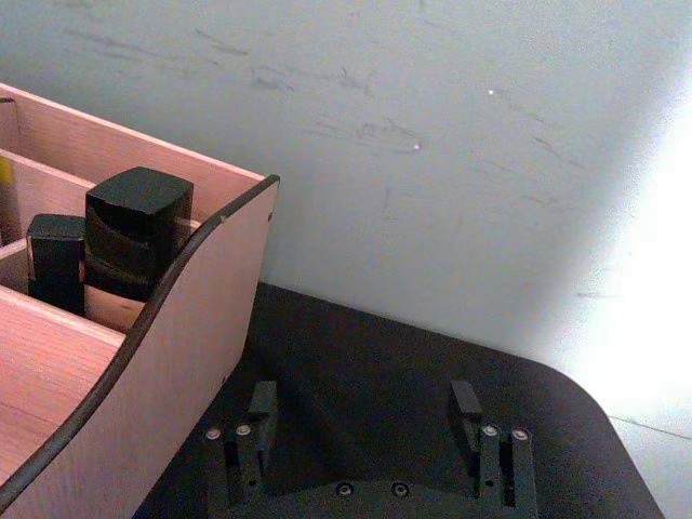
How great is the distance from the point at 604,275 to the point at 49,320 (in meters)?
0.38

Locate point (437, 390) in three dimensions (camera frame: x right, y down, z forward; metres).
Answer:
(0.072, 0.101, 0.326)

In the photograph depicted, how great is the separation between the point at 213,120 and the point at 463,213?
0.21 m

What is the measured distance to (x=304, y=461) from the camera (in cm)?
24.6

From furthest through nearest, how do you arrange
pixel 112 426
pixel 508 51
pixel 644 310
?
pixel 644 310, pixel 508 51, pixel 112 426

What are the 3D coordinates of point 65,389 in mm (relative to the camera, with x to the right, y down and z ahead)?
(-110, 51, 166)

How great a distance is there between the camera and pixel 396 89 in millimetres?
303

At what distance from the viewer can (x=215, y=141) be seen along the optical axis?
33.6 cm

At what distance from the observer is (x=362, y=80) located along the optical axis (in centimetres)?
30.3

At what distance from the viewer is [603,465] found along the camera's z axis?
1.018 feet

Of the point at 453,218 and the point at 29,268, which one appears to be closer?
the point at 29,268

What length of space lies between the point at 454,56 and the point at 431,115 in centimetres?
4.1

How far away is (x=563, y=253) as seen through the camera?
0.35 m

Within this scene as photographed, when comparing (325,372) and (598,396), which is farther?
(598,396)

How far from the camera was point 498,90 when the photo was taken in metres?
0.30

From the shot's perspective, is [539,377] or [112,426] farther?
[539,377]

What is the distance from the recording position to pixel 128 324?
0.566 feet

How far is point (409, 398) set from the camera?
31.1cm

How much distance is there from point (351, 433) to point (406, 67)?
24.9cm

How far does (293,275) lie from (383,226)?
95mm

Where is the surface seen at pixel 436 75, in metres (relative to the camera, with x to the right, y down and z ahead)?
(0.065, -0.129, 0.296)

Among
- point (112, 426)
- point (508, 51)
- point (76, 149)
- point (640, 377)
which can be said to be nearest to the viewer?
point (112, 426)

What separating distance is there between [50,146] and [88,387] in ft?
0.55
